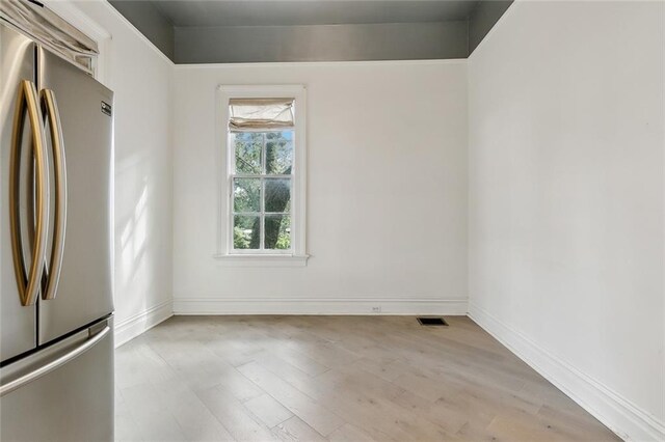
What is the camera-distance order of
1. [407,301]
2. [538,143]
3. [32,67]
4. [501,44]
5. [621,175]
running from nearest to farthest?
[32,67] → [621,175] → [538,143] → [501,44] → [407,301]

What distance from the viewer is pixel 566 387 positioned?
5.46 feet

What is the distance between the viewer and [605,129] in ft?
4.79

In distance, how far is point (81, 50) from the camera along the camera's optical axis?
79.3 inches

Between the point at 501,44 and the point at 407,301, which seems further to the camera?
the point at 407,301

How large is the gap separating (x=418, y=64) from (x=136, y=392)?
3616mm

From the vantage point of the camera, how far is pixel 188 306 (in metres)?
3.01

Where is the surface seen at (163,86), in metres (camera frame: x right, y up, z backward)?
(-1.72, 1.37, -2.87)

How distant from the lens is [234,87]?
302 cm

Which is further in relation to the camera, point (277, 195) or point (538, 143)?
point (277, 195)

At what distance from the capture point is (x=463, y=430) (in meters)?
1.36

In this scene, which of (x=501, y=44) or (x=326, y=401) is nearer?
(x=326, y=401)

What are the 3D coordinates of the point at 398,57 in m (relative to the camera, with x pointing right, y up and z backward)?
(0.70, 1.73, -2.98)

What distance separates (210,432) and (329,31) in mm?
3492

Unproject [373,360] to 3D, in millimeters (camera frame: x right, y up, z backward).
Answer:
(295, -1004, -2021)

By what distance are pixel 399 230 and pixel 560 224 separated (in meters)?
1.43

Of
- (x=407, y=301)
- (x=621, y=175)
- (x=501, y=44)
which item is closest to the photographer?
(x=621, y=175)

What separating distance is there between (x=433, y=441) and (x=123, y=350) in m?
2.29

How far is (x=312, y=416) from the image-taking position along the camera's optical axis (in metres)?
1.46

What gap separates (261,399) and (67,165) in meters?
1.45

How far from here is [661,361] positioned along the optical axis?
121 cm

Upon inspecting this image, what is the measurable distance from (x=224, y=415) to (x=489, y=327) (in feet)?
7.32

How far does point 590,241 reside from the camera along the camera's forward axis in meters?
1.54
